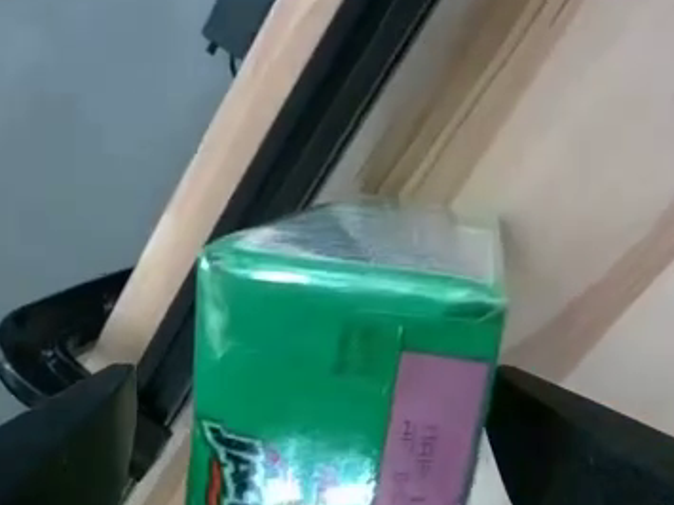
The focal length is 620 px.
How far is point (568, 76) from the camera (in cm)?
17.0
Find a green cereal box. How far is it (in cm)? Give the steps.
Location: (344, 424)
Opposite edges: (194, 406), (483, 427)
Span in the image = √((483 − 194)² + (427 − 406)²) = 290 px
Actual span ≈ 4.1 cm
Depth = focal length × actual span ÷ span in the image = 620 × 4.1 ÷ 290 = 8.8 cm
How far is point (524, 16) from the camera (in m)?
0.171
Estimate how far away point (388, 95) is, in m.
0.190
